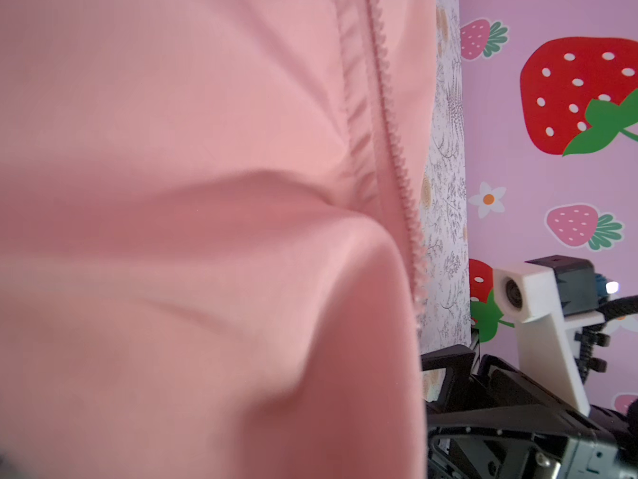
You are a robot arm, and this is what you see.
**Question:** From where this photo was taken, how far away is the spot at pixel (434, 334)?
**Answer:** approximately 408 mm

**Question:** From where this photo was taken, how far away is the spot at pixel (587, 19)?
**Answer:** approximately 543 mm

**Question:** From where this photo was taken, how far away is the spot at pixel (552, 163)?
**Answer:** approximately 574 mm

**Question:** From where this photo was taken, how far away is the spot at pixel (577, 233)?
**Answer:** approximately 559 mm

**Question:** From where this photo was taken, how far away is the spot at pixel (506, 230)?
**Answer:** approximately 616 mm

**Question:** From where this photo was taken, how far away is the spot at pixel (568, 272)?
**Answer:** approximately 195 mm

